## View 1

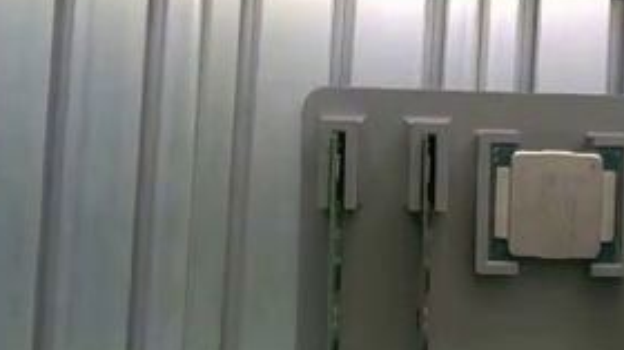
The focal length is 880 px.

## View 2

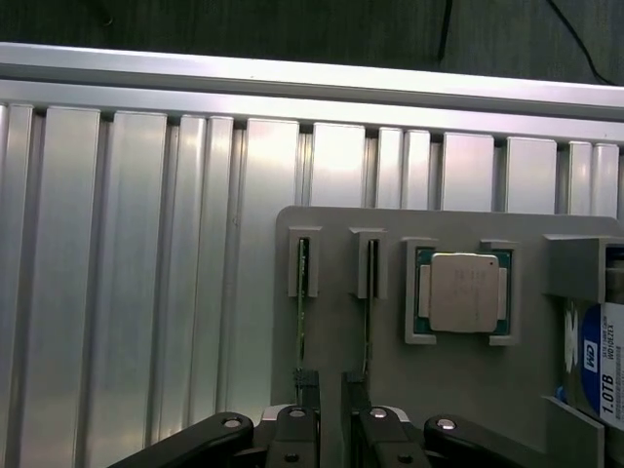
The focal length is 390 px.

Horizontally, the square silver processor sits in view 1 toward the right.
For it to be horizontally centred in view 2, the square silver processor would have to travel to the left.
